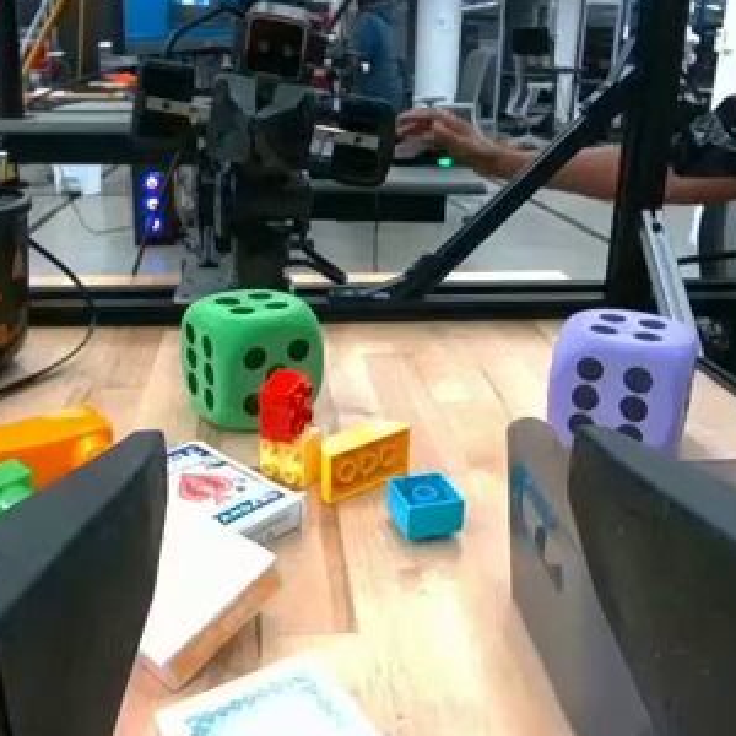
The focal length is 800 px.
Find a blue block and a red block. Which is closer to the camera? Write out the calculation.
Blue block: pixel (425, 501), depth ~ 42.5 cm
Red block: pixel (288, 388), depth ~ 47.8 cm
Depths: 42.5 < 47.8
Closer: blue block
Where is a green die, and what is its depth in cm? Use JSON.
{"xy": [251, 327], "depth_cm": 52.2}
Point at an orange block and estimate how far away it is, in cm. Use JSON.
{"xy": [55, 440], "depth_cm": 47.6}
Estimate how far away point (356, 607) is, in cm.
37.8
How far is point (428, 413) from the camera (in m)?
0.584
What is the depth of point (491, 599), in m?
0.381
